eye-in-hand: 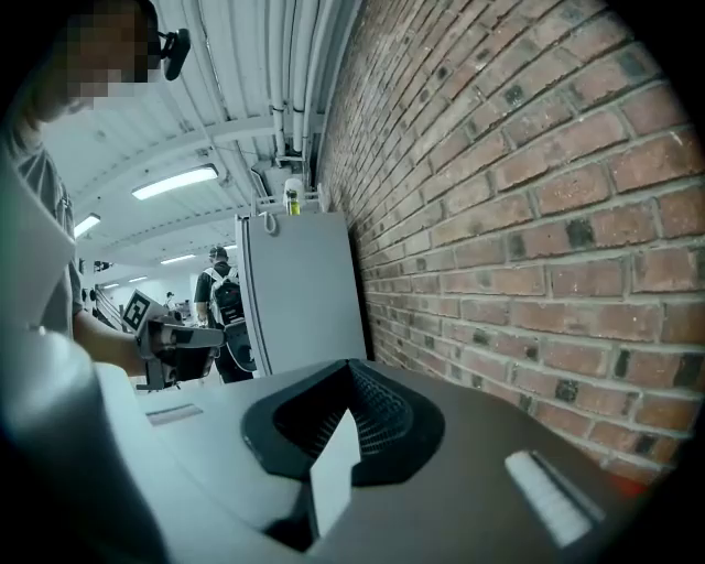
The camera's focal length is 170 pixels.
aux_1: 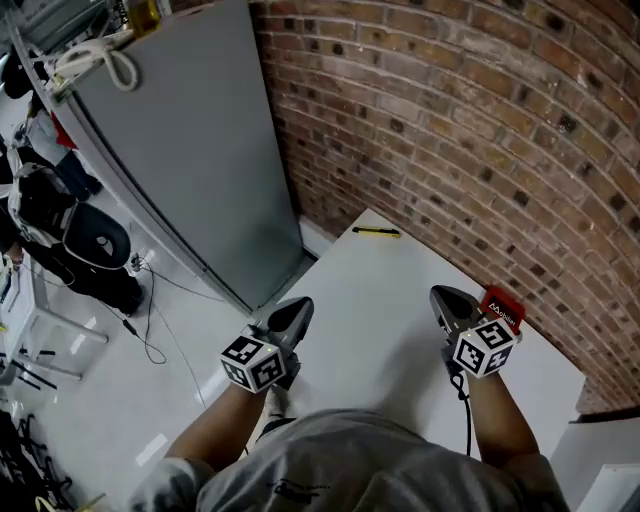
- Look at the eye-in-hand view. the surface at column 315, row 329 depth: 78.3 centimetres
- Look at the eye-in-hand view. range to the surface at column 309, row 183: 206.3 centimetres
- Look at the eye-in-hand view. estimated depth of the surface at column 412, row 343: 55.6 centimetres
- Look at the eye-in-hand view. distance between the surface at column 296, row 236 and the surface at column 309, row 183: 174.5 centimetres
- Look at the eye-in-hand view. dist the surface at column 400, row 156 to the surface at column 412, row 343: 62.3 centimetres
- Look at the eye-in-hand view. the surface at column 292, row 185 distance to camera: 101.2 centimetres
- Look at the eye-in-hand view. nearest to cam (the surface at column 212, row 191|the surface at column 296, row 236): The surface at column 296, row 236
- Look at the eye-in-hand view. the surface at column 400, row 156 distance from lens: 43.7 centimetres
